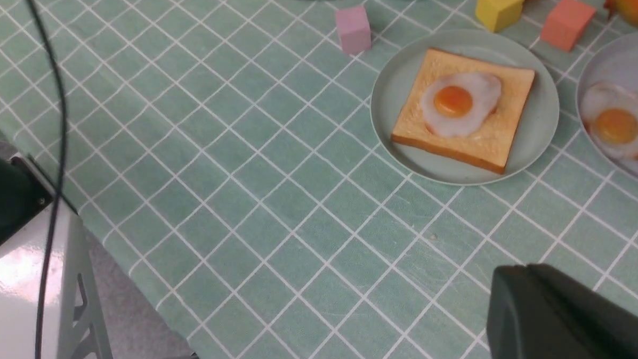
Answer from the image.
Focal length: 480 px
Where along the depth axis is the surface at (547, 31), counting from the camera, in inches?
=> 20.5
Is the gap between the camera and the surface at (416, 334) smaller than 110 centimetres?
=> Yes.
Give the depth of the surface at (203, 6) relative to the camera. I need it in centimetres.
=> 64.0
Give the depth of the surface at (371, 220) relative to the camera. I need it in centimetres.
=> 47.7
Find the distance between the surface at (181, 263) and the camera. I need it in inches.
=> 19.3
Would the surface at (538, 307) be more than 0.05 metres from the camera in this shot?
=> Yes.
